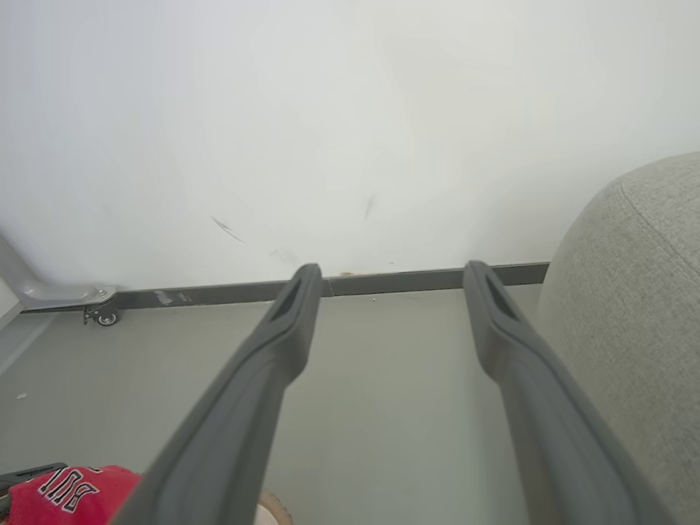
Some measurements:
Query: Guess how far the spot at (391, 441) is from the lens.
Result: It's roughly 48.1 cm from the lens.
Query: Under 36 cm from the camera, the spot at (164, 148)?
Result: No.
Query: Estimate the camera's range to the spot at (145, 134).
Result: That's 59.7 cm.
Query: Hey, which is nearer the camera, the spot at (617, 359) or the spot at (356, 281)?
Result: The closer one is the spot at (617, 359).
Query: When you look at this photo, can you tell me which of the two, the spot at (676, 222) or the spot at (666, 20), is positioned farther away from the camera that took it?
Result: Farther: the spot at (666, 20)
